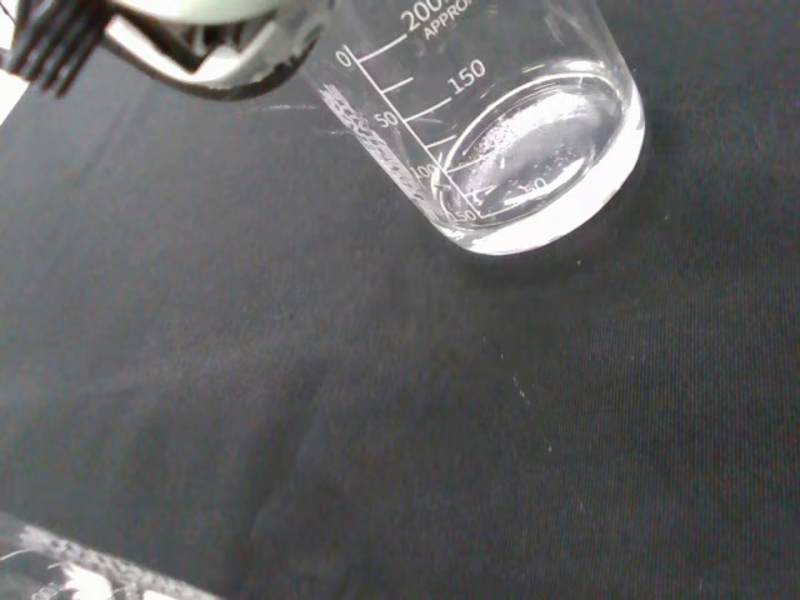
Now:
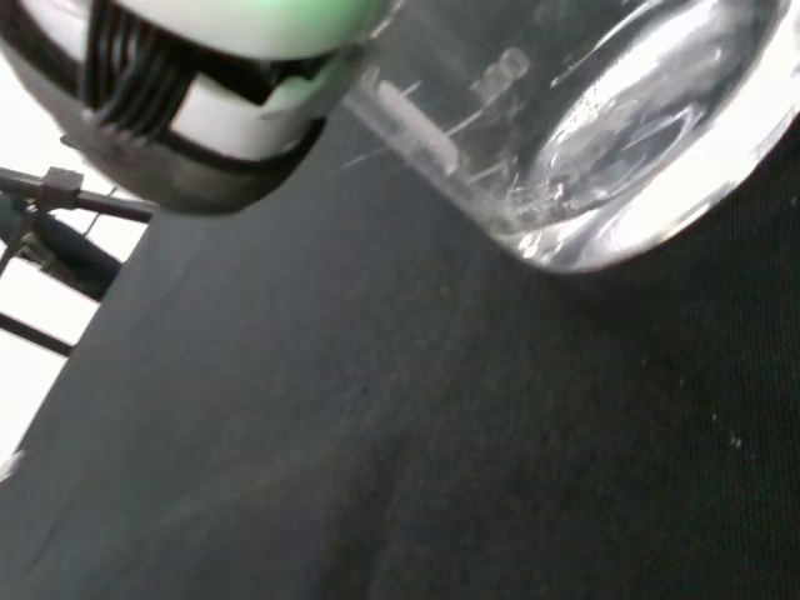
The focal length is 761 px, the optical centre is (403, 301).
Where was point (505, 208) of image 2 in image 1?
moved
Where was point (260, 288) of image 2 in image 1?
[184, 199]
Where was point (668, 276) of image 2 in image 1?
[505, 289]
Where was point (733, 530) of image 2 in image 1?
[513, 438]
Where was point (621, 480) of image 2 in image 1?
[462, 405]
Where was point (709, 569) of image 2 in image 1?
[499, 456]
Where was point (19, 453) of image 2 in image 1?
out of view
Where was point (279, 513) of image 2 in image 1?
[221, 393]
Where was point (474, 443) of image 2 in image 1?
[375, 369]
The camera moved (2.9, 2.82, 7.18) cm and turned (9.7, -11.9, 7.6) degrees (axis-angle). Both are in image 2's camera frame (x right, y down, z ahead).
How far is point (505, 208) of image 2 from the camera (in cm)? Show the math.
Same point in image 1: it moved, so can't triangulate
Depth by eye ≈ 17.2 cm
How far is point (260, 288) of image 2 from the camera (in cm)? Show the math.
Same point in image 1: (184, 199)
Lens distortion: small
With the camera's turn undone = (184, 199) rotated by (-9.7, 11.9, -7.6) degrees = (346, 348)
Parallax in x = 346 - 260 = 86 px
Pixels from centre = 346 - 403 = -57 px
Depth = (focal length * move right - pixels from centre * move ahead) / parallax = (761 * 2.9 - (-57) * 7.18) / 86 = (2206.9 - (-409.26)) / 86 = 2616.16 / 86 = 30.4 cm
